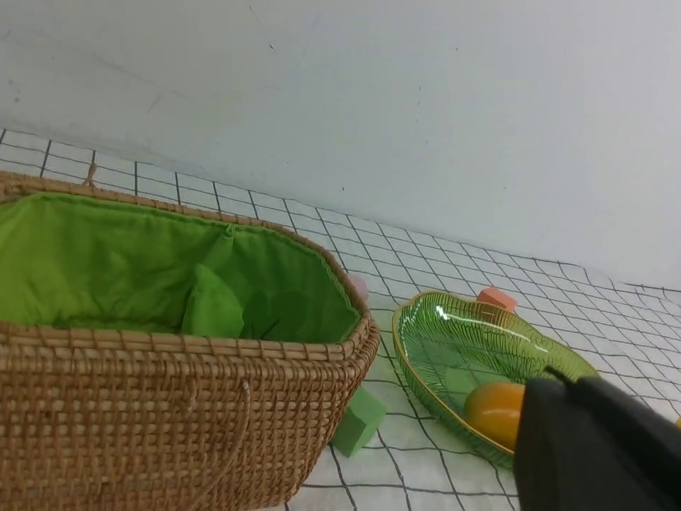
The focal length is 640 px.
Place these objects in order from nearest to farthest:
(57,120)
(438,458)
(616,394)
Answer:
(616,394)
(438,458)
(57,120)

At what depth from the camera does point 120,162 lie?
0.74m

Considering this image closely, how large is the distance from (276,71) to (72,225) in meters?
0.38

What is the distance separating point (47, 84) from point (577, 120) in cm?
65.1

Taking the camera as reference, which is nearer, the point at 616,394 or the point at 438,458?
the point at 616,394

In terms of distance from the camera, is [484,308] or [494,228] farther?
[494,228]

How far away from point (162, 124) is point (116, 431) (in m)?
0.48

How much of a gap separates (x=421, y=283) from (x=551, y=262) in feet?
1.11

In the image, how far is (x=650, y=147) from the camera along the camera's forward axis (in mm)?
918

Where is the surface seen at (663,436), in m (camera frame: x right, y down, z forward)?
(0.046, 0.026, 0.093)

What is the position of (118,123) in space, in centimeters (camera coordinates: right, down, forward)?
(-25.2, -14.9, 72.0)

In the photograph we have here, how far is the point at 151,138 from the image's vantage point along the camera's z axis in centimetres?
73.9

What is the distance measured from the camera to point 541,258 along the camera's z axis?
1000mm

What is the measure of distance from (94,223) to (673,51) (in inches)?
29.97

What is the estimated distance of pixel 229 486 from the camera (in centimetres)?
38.1

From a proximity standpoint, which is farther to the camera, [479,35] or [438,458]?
[479,35]

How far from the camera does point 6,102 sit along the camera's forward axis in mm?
680

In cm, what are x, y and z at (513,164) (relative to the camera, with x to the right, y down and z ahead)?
(23.2, -12.3, 87.7)

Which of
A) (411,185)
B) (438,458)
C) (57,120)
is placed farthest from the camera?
(411,185)

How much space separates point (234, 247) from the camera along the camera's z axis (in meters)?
0.47

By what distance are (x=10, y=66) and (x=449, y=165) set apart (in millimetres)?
529

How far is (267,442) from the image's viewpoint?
373mm

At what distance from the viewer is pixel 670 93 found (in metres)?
0.88
